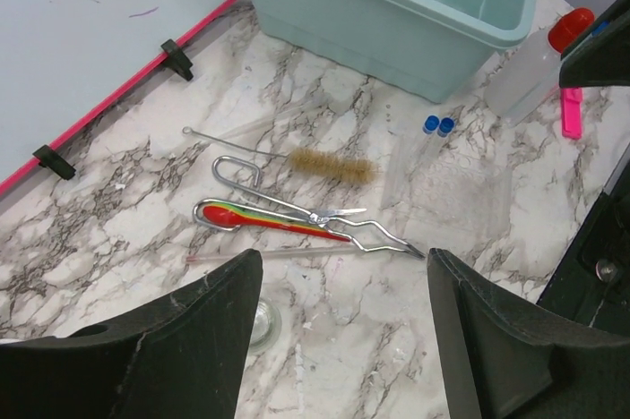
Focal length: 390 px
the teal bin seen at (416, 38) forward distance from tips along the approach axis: 28.8 cm.
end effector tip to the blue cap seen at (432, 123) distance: 26.0 cm.
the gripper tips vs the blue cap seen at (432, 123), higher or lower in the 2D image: Lower.
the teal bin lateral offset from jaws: Right by 5.9 cm.
